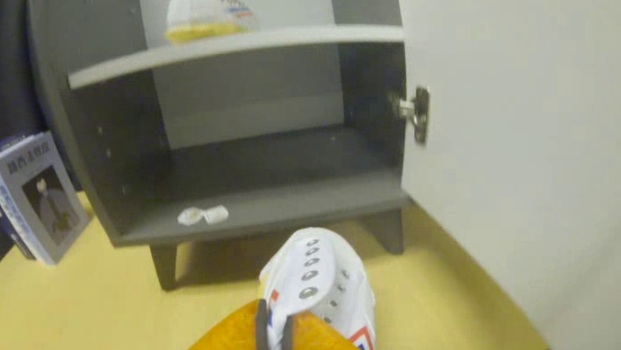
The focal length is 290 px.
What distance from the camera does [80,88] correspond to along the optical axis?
20.3 centimetres

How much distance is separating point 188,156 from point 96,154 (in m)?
0.22

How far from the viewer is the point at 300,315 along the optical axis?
12.1 centimetres

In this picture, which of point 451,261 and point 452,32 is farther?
point 451,261

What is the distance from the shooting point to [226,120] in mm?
496

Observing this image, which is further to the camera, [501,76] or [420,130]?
[420,130]

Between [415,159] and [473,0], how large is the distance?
182 mm

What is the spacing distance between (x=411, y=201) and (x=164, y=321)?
327 mm

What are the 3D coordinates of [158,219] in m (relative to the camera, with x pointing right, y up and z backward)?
(-0.161, -0.054, -0.282)

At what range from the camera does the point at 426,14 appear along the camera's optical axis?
201 mm

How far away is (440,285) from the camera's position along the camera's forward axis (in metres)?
0.32

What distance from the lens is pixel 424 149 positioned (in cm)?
26.2

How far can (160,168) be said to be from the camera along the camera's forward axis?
40.7cm

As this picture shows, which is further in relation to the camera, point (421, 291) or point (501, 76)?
point (421, 291)

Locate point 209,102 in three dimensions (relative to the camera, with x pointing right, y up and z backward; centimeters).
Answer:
(-17.0, 14.6, -47.3)

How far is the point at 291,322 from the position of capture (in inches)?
4.50

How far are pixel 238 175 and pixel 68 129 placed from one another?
22.1 cm

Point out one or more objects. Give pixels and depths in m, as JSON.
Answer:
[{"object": "yellow floor", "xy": [81, 329], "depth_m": 0.239}, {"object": "small white scrap", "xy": [198, 214], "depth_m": 0.289}, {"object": "yellow sole", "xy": [204, 32], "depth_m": 0.210}, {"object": "book", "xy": [40, 198], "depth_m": 0.335}, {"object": "metal hinge", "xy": [416, 112], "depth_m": 0.260}, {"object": "grey shoe cabinet", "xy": [243, 203], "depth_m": 0.306}]
